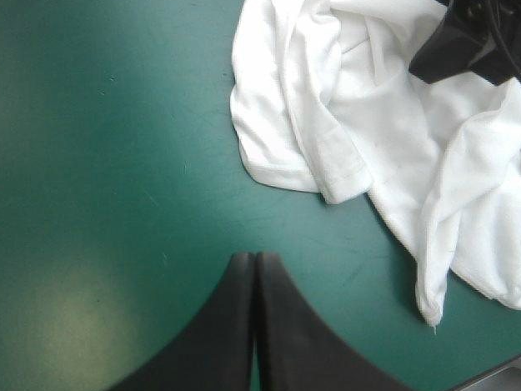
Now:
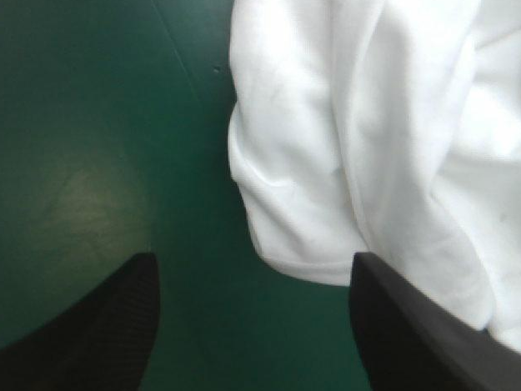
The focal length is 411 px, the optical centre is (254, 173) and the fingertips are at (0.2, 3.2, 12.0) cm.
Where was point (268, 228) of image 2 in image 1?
[250, 144]
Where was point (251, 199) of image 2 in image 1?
[241, 129]
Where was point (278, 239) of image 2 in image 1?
[256, 149]
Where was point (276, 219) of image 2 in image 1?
[254, 138]
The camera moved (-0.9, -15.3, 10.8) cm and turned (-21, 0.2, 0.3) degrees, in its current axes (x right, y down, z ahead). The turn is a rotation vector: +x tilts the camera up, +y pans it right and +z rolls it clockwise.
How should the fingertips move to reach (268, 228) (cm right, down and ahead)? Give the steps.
Same point in image 1: (250, 144)
Lens distortion: small
With the camera's turn undone = (250, 144) rotated by (21, -0.2, -0.3) degrees = (247, -19)
Shift in y = -19 − 228 = -247 px
Pixels from centre = -19 − 173 = -192 px
Depth = (focal length × move down − pixels from centre × move ahead) / shift = (411 × (-15.3) − (-192) × 10.8) / (-247) = (-6288.3 − (-2073.6)) / (-247) = -4214.7 / (-247) = 17.1 cm
Right of the camera = (x − centre x) × depth / focal length = (268 − 254) × 17.1 / 411 = 0.6 cm
Down from the camera = (y − centre y) × depth / focal length = (228 − 173) × 17.1 / 411 = 2.3 cm
From the fingertips = (right, down, depth) − fingertips = (0.6, 2.3, 17.1) − (0.2, 3.2, 12.0) = (0.4, -0.9, 5.1) cm
Is that point where the fingertips would close? no
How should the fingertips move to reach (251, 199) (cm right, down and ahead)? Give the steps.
Same point in image 1: (241, 129)
Lens distortion: small
With the camera's turn undone = (241, 129) rotated by (21, -0.2, -0.3) degrees = (237, -37)
Shift in y = -37 − 199 = -236 px
Pixels from centre = -37 − 173 = -210 px
Depth = (focal length × move down − pixels from centre × move ahead) / shift = (411 × (-15.3) − (-210) × 10.8) / (-236) = (-6288.3 − (-2268)) / (-236) = -4020.3 / (-236) = 17.0 cm
Right of the camera = (x − centre x) × depth / focal length = (251 − 254) × 17.0 / 411 = -0.1 cm
Down from the camera = (y − centre y) × depth / focal length = (199 − 173) × 17.0 / 411 = 1.1 cm
From the fingertips = (right, down, depth) − fingertips = (-0.1, 1.1, 17.0) − (0.2, 3.2, 12.0) = (-0.3, -2.1, 5.0) cm
Is that point where the fingertips would close? no
